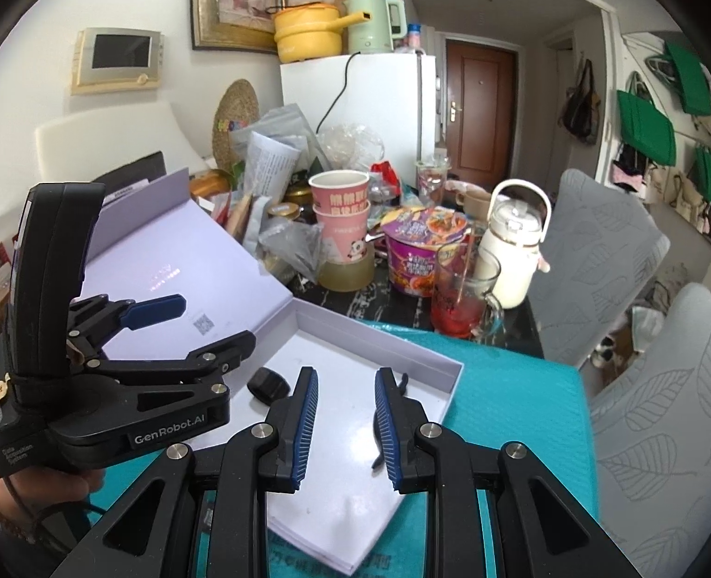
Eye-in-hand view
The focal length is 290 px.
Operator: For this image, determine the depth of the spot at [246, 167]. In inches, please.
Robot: roughly 20.1 inches
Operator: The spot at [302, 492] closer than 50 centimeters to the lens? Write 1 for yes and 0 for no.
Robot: 1
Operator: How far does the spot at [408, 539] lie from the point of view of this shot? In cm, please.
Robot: roughly 17.5 centimeters
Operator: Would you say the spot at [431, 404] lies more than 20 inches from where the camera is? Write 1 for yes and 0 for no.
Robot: 0
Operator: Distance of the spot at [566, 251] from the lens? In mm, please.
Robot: roughly 578 millimeters
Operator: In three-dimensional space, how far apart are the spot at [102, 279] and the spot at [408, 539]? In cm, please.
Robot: roughly 42.7 centimeters
